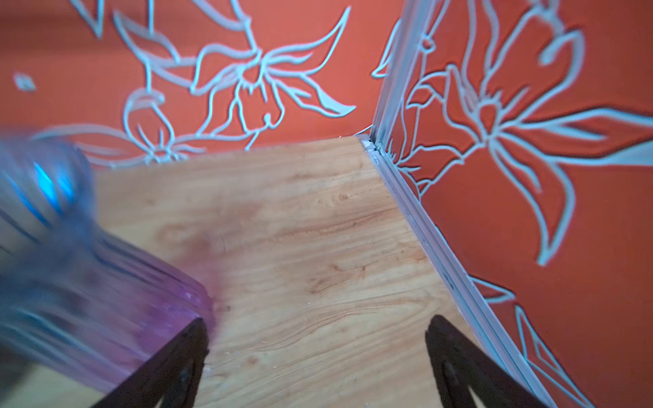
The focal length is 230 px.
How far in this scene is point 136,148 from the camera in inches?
16.61

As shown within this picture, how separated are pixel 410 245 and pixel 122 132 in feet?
1.687

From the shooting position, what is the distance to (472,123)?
12.89 inches

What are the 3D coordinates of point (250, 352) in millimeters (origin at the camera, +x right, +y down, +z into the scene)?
(-77, 165, 258)

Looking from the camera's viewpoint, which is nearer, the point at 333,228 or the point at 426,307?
the point at 426,307

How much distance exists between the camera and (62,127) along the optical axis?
0.365m

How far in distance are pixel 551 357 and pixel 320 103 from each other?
0.493 meters

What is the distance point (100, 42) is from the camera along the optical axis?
30.9 cm

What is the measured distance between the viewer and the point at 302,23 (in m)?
0.356

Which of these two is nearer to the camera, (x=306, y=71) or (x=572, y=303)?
(x=572, y=303)

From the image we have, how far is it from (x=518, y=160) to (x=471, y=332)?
20.7cm

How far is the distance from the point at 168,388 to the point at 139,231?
347 millimetres

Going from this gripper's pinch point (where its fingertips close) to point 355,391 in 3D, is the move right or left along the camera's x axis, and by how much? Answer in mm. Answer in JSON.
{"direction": "right", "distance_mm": 41}

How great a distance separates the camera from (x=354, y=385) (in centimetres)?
24.6

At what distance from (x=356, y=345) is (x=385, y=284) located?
8.3 cm

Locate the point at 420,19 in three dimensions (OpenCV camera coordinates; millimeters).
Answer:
(167, -271, 372)

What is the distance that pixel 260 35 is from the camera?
353mm

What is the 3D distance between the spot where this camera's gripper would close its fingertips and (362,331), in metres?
0.217

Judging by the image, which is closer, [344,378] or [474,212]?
[344,378]

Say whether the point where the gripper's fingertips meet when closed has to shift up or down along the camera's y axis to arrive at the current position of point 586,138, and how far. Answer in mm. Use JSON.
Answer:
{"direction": "up", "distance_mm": 102}

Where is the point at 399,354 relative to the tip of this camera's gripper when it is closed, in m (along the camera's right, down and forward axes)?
(0.094, 0.120, 0.171)

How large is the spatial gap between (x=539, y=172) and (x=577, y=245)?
0.258ft

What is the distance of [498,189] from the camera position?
1.007 feet

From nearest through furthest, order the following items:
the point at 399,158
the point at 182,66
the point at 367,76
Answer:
the point at 182,66, the point at 367,76, the point at 399,158

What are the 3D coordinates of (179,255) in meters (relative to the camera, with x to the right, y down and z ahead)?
(-0.196, 0.077, 0.322)

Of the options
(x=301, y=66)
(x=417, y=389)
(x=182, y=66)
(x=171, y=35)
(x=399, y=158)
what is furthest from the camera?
(x=399, y=158)

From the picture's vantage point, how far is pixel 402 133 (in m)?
0.490
